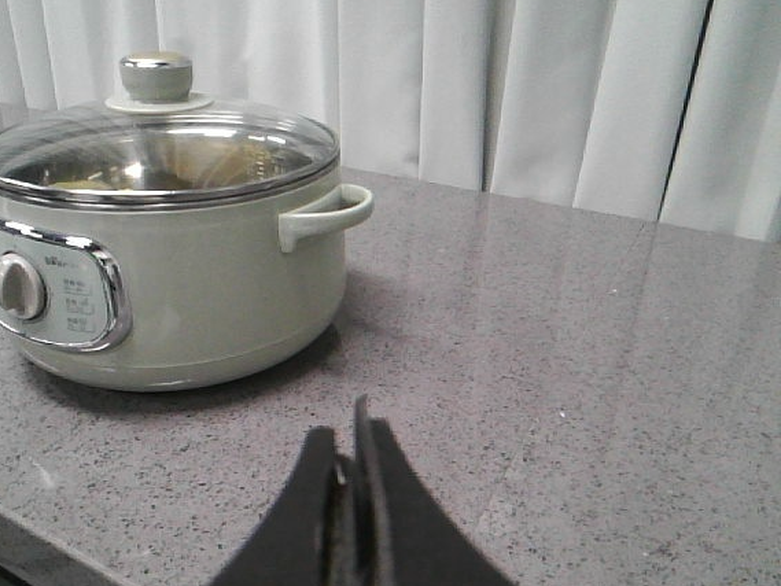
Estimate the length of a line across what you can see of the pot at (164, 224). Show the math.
Physical size ≈ 24.5 cm
Edge pixels: (3, 327), (331, 133)
Apparent size = √((331 − 3)² + (327 − 133)²) = 381 px
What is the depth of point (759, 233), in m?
0.69
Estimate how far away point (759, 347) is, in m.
0.50
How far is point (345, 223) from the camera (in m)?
0.40
